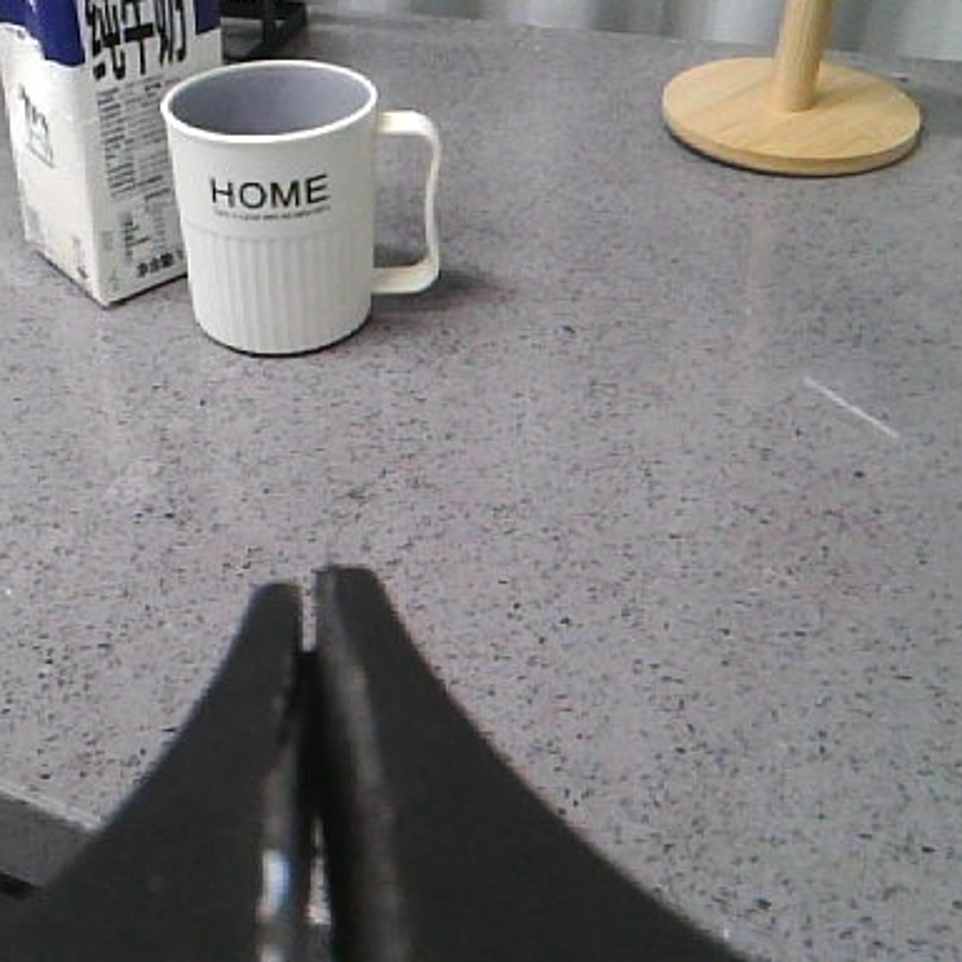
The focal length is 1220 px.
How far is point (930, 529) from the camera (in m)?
0.371
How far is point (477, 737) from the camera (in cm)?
8.5
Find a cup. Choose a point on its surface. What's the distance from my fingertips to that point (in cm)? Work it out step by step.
Where the fingertips would meet: pixel (327, 670), depth ≈ 11.7 cm
Cup: pixel (291, 276), depth ≈ 45.0 cm
Ahead = object depth - fingertip depth = 45.0 - 11.7 = 33.3 cm
Right of the fingertips ≈ -1.1 cm
Down from the fingertips ≈ -5.4 cm
Distance = √(ahead² + right² + down²) = √(33.3² + (-1.1)² + (-5.4)²) = 33.8 cm
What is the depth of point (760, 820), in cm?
29.2
